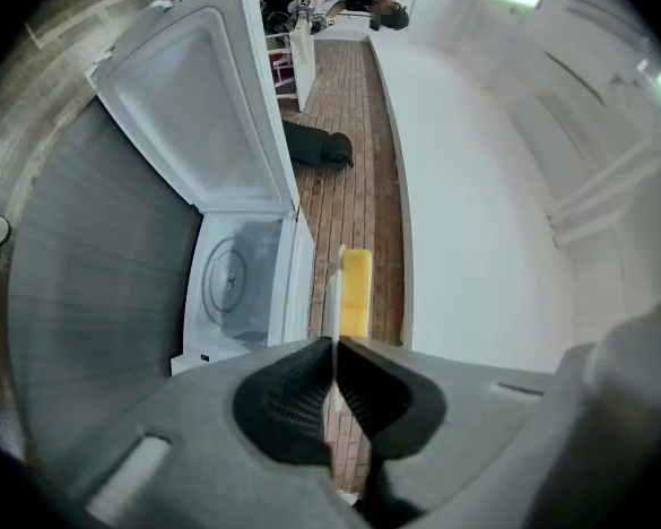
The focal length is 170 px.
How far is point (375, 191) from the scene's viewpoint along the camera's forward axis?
90.2cm

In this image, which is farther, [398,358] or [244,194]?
[244,194]

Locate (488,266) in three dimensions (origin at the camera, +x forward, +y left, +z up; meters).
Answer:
(0.680, -0.806, -0.019)

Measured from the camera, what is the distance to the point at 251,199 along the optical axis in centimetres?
29.4

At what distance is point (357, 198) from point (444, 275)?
0.592 meters

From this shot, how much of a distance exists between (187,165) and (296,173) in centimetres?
79.8

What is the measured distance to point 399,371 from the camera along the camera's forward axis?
0.065 m

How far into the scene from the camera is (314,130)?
88.6cm

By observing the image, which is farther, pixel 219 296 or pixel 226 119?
pixel 219 296

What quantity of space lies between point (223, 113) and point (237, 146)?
0.049 metres

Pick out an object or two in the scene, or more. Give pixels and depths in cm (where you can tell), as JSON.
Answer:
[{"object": "plate", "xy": [332, 297]}, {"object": "food", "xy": [358, 293], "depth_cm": 11.5}]

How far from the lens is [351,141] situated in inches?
38.43

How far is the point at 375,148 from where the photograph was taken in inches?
38.16

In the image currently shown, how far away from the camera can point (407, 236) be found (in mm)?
750

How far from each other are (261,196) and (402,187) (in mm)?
795

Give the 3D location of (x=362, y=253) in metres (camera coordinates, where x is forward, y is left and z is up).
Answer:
(0.118, -0.022, 0.008)

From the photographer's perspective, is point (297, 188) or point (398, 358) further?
point (297, 188)

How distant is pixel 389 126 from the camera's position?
102.2cm
